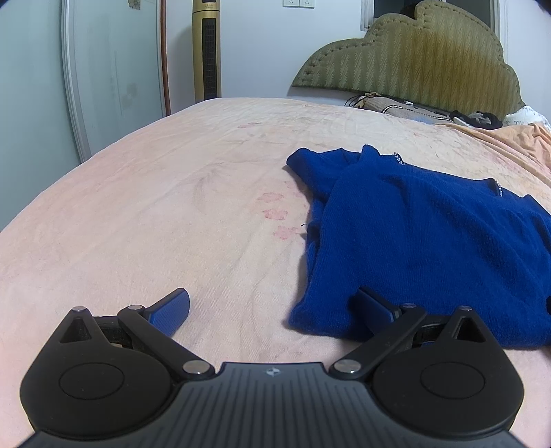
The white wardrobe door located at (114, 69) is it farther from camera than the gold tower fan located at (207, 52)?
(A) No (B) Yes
A
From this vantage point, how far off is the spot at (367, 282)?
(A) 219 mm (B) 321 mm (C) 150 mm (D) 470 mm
C
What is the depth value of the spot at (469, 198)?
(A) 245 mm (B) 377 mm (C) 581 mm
A
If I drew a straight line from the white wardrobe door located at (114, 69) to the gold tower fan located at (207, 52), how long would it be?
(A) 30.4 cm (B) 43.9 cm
B
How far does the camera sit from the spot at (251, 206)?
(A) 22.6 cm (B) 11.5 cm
A
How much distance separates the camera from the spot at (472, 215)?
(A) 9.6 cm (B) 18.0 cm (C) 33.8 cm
B
